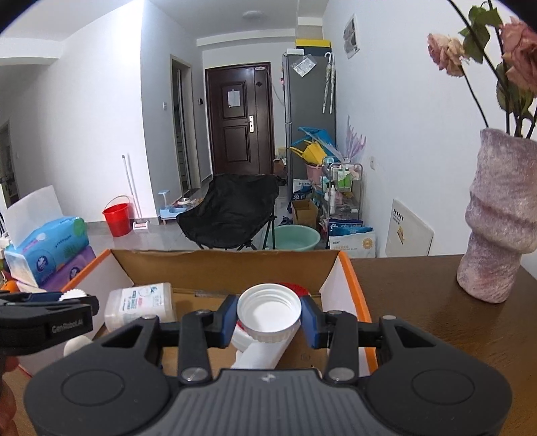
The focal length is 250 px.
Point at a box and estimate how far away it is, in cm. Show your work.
Pixel: (304, 209)
Edge pixels: (292, 214), (318, 214)
Span in pixels = 318 − 292 = 26 px
True span ≈ 21.2 cm
Depth = focal length × true span ÷ span in pixels = 250 × 21.2 ÷ 26 = 203.8 cm
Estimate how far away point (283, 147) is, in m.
4.307
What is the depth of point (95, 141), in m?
2.189
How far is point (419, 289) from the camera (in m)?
0.320
